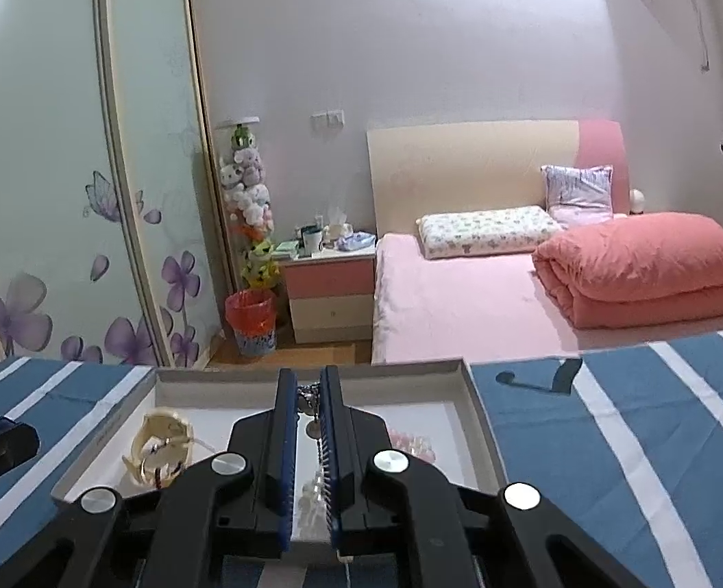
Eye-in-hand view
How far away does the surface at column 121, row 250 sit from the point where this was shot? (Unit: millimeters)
Maybe 1423 mm.
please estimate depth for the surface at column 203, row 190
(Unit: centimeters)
212 cm from the camera.
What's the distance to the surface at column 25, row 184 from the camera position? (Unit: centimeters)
About 92 cm from the camera.
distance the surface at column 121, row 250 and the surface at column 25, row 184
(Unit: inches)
21 in
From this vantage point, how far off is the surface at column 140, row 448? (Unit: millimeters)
The surface at column 140, row 448 sits about 308 mm away.
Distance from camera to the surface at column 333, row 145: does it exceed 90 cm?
Yes.
